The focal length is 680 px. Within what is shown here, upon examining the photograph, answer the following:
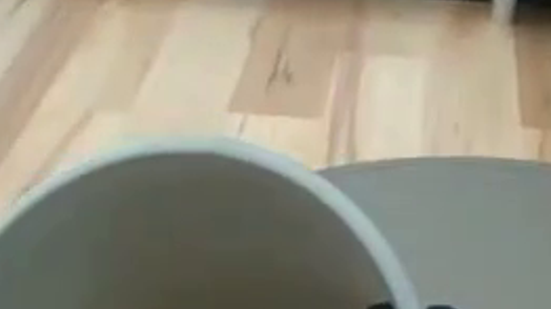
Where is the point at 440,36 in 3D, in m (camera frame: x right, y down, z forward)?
(0.086, -0.061, 0.355)

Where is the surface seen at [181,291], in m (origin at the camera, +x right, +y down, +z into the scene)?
(-0.019, 0.029, 0.145)

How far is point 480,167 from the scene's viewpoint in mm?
282

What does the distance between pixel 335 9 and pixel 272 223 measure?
0.268 m

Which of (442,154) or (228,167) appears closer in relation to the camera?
(228,167)

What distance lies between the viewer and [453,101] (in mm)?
317

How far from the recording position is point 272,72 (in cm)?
34.1

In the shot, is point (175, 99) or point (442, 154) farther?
point (175, 99)

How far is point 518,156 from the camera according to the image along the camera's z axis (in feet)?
0.946

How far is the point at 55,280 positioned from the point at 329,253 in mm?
51

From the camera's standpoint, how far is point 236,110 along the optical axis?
0.323 meters

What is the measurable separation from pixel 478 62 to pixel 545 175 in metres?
0.083

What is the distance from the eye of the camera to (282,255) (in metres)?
0.137

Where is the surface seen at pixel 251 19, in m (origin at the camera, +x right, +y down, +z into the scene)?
(-0.012, -0.071, 0.376)

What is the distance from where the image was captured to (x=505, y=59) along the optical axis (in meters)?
0.337

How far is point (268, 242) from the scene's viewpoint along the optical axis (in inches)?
5.32

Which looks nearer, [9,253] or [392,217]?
[9,253]

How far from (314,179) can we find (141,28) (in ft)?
0.942

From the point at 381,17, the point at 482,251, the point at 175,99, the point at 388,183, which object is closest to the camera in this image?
the point at 482,251

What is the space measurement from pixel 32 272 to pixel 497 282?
0.171 metres

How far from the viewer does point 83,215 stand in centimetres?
12.5

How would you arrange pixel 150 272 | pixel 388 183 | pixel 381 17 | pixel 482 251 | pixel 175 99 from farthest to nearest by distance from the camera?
1. pixel 381 17
2. pixel 175 99
3. pixel 388 183
4. pixel 482 251
5. pixel 150 272
